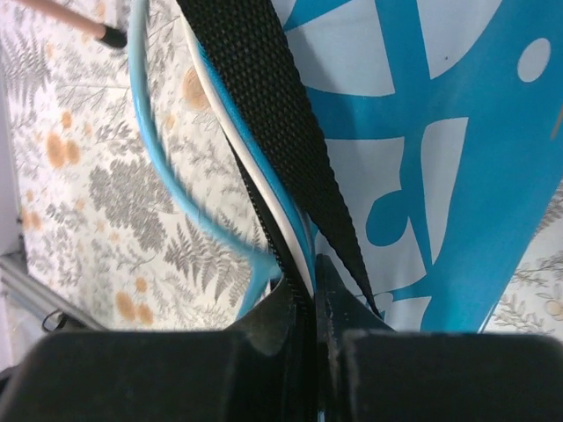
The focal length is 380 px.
pixel column 210, row 209 camera depth ... 36.9 cm.
nearer item, pixel column 428, row 374 vs the black strap at column 289, row 114 ... Pixel column 428, row 374.
more remote of pixel column 328, row 203 and pixel column 523, row 214 ... Pixel column 523, row 214.
pixel column 363, row 96 depth value ... 22.5 cm.
pixel column 364, row 93 distance from viewpoint ... 22.5 cm.
line length pixel column 364, row 93 to the black strap at column 289, row 114 ... 12.6 cm.
pixel column 5, row 101 z-depth ... 56.7 cm.
